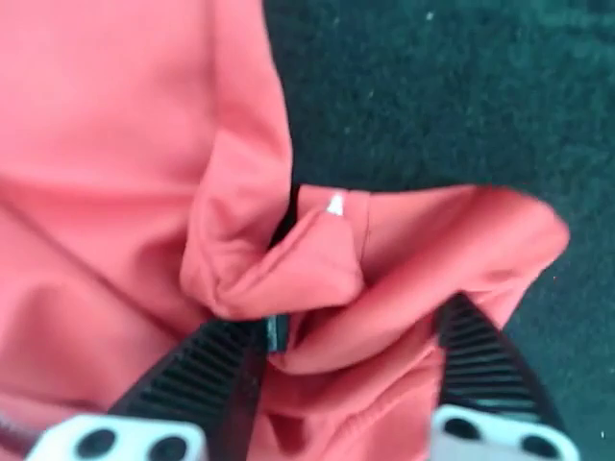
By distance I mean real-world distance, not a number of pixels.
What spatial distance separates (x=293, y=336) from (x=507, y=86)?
82 millimetres

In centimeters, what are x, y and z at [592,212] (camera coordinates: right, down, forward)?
(7.4, -0.3, 11.2)

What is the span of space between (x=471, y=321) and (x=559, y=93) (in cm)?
5.5

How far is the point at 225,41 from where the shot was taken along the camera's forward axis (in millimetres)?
92

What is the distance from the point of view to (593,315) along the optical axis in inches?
5.17

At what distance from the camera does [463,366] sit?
0.301 feet

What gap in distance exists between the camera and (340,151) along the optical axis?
0.353 feet

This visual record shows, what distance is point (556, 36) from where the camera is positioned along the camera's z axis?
0.090m

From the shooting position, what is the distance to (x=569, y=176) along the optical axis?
0.350ft

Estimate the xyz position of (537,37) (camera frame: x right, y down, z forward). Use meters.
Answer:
(0.048, -0.038, 0.090)

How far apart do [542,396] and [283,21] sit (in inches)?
3.55

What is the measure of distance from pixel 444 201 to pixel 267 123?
0.157 feet

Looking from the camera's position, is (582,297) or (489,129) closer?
(489,129)

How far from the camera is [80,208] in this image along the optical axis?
0.106 m

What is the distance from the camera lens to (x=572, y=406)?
15.6cm

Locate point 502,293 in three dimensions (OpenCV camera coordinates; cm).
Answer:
(5.4, 1.9, 11.8)

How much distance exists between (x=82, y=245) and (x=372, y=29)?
8.5 cm

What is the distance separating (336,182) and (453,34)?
4.2cm

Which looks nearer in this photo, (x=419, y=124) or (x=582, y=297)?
(x=419, y=124)

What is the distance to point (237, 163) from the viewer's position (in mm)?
102
